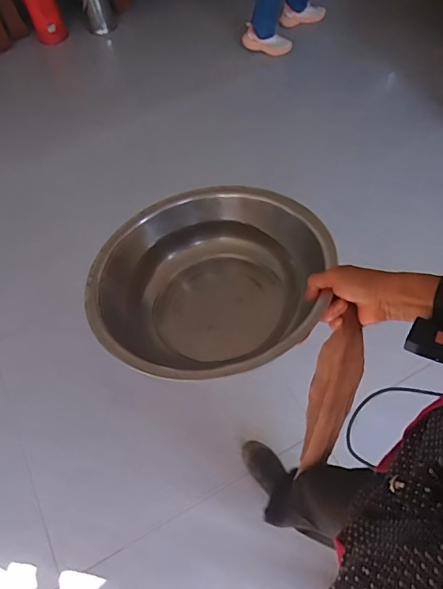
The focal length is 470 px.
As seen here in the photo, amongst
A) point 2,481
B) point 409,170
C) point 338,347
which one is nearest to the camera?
point 338,347

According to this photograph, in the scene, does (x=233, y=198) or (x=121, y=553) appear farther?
(x=121, y=553)

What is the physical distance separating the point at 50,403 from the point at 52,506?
297mm

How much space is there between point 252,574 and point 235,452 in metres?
0.302

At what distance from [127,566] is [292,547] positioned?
434mm

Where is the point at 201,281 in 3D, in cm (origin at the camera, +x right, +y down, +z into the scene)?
(-2.9, -2.0, 68.8)

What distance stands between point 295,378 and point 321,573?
49.7 cm

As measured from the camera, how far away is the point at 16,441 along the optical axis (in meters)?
1.464

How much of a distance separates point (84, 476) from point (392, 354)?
0.913 metres

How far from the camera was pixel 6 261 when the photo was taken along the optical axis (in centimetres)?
219.2

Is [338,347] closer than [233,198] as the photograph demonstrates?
Yes

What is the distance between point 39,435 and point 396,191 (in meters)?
1.714

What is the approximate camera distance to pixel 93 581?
1235 millimetres

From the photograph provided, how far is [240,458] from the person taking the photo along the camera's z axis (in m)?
1.351

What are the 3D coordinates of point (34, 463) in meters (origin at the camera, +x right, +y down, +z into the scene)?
(-0.550, 0.498, 1.389)

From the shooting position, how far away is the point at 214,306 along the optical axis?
2.200ft

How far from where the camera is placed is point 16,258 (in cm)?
223.0

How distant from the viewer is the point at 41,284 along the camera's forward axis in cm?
221.8

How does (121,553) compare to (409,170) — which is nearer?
(121,553)

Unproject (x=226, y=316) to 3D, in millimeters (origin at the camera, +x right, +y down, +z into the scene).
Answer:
(7, 31, 655)

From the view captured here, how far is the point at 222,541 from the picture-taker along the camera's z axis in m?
1.248

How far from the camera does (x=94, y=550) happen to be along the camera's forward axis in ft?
4.177

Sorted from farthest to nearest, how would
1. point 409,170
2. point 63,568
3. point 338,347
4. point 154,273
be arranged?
point 409,170, point 63,568, point 154,273, point 338,347
